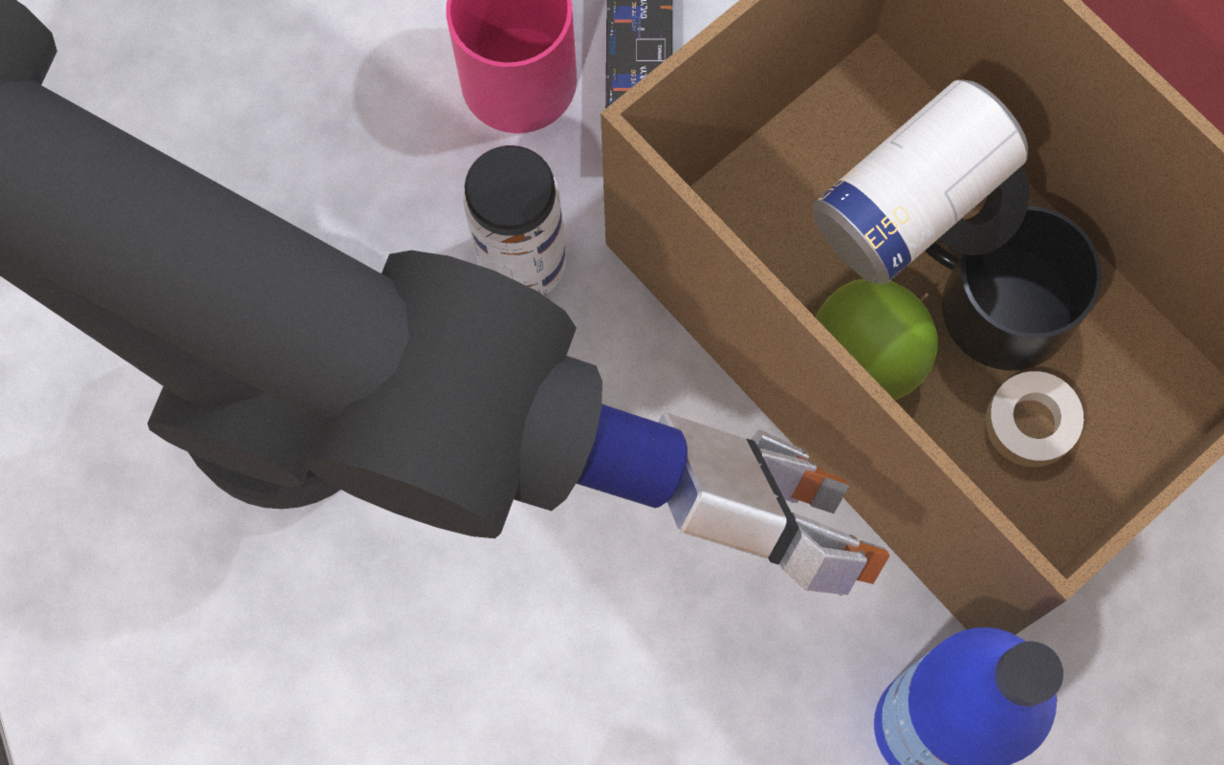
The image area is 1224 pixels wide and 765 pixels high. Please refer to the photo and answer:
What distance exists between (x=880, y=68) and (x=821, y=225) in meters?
0.240

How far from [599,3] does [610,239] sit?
0.629ft

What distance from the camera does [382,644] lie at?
1.179 meters

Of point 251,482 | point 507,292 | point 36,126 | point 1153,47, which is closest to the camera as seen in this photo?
point 36,126

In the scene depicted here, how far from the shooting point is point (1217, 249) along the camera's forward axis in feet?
3.647

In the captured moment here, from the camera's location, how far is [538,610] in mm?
1184

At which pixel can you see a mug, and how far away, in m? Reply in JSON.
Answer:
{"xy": [1021, 292], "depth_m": 1.234}

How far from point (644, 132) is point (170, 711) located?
1.592ft

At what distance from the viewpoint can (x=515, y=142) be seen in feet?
4.185

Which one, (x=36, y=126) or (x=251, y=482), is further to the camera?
(x=251, y=482)

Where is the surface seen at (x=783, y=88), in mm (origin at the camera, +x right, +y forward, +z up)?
(119, 1238, 203)

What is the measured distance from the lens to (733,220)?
1255 millimetres

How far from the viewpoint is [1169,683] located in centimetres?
116.7

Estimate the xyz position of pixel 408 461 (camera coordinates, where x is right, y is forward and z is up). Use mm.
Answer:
(-95, 836, -37)

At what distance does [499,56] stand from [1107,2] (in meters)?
0.442

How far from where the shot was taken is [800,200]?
1.258 m

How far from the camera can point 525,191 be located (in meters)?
1.114

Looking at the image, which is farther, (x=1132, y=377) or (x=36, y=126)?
(x=1132, y=377)

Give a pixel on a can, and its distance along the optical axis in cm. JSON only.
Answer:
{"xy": [921, 181], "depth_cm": 105.5}
